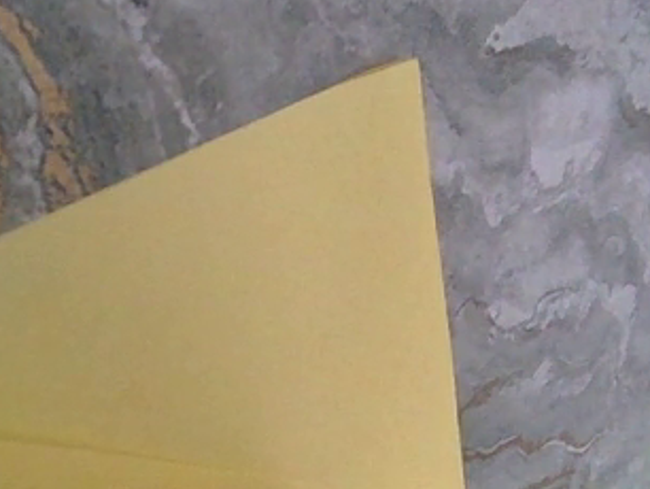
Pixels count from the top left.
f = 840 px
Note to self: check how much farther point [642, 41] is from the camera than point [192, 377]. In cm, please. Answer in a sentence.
Relative to point [192, 377], point [642, 41] is further back by 5.7 centimeters.
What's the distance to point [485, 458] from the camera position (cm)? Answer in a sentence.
From where the picture was taken, point [485, 458] is about 12.4 centimeters away.
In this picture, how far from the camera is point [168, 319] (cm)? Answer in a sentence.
In this image, the depth of point [168, 319] is roughly 7.0 centimeters.
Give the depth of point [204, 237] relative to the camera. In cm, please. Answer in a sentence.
Looking through the camera, point [204, 237] is about 7.2 centimeters away.
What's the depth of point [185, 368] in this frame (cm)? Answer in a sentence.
The z-distance from the camera to point [185, 368] is 7.3 centimeters.
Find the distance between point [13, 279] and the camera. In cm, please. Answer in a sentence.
From where the picture was taken, point [13, 279] is about 5.9 centimeters away.
